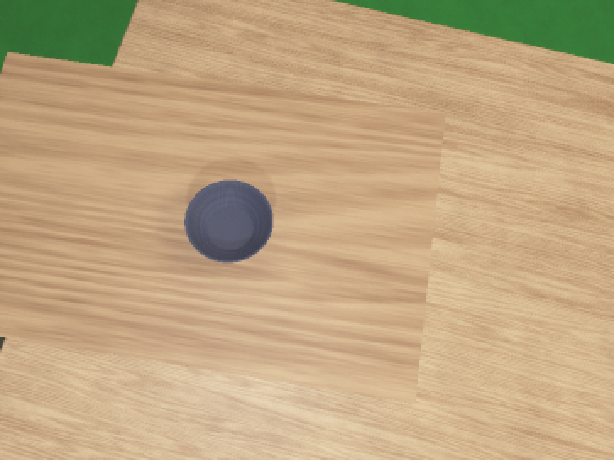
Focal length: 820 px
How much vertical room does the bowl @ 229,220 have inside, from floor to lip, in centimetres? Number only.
2.0

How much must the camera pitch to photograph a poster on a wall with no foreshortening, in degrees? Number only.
69

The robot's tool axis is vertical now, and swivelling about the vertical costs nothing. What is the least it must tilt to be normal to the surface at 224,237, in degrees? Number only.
1

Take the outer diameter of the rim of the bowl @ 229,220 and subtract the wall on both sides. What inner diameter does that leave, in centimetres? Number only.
8.4

